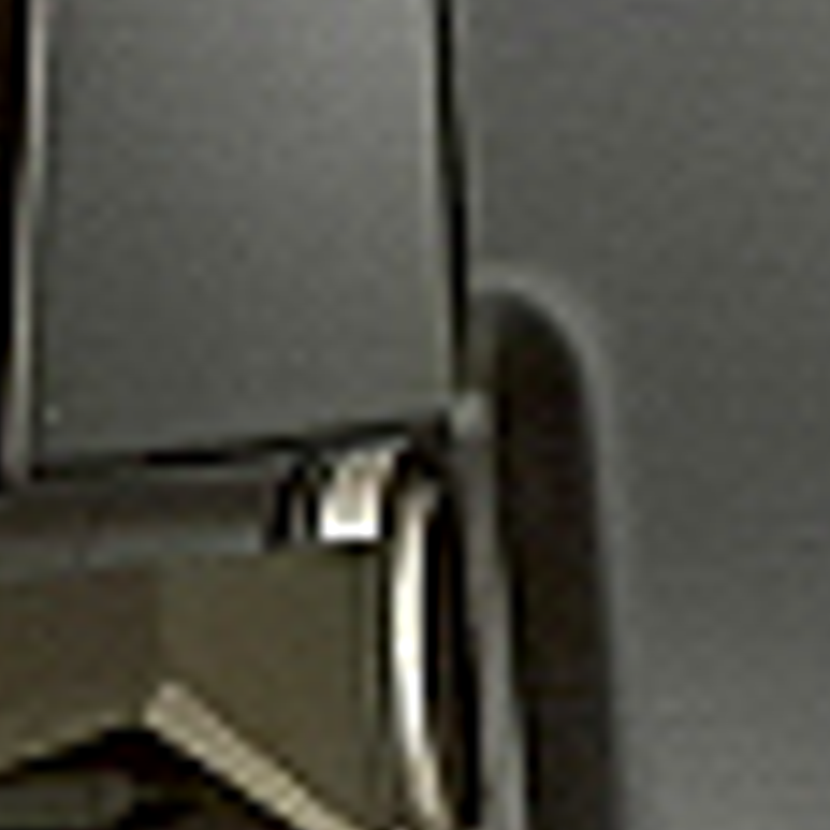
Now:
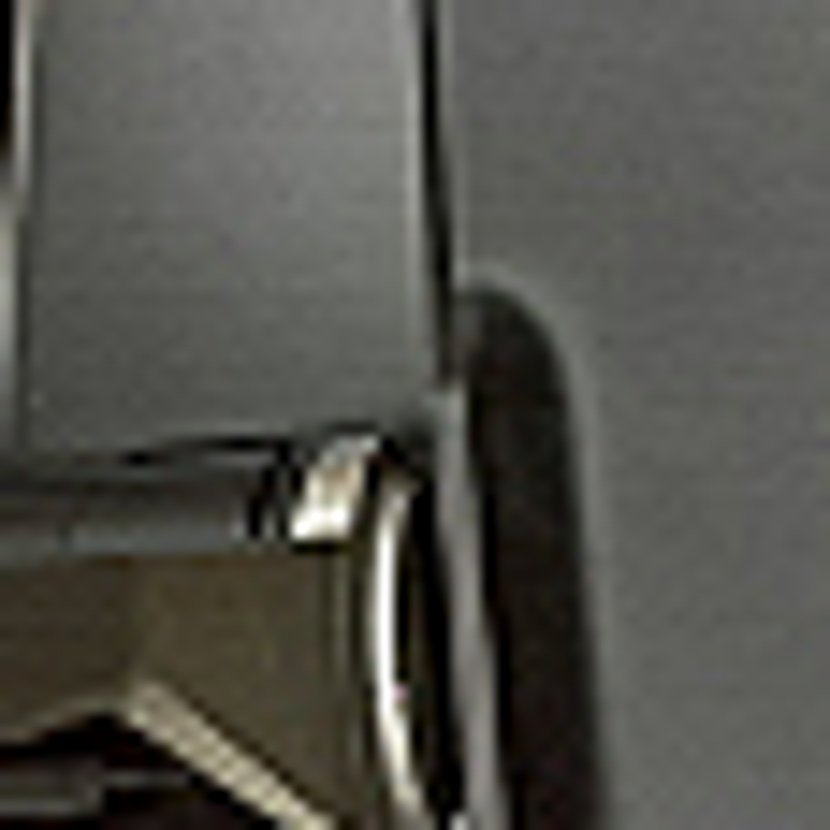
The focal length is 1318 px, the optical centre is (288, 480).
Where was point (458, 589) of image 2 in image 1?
[483, 597]
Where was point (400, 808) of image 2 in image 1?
[427, 821]
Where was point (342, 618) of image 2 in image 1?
[369, 626]
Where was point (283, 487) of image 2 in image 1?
[310, 489]
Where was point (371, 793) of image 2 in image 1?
[398, 807]
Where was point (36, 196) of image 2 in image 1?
[50, 203]
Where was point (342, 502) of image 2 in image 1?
[369, 503]
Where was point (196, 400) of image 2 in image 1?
[212, 407]
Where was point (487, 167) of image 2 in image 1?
[504, 172]
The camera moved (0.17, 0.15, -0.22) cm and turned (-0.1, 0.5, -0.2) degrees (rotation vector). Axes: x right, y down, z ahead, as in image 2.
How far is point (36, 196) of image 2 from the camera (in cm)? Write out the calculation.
In image 1: (50, 203)
Lens distortion: small
Without the rotation = (50, 203) rotated by (0.1, -0.5, 0.2) degrees = (39, 199)
Shift in x = 39 - 36 = 3 px, too small to triangulate
Depth ~ 52.2 cm
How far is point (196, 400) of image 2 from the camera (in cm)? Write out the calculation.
In image 1: (212, 407)
Lens distortion: small
Without the rotation = (212, 407) rotated by (0.1, -0.5, 0.2) degrees = (201, 404)
Shift in x = 201 - 196 = 5 px, too small to triangulate
Depth ~ 47.2 cm
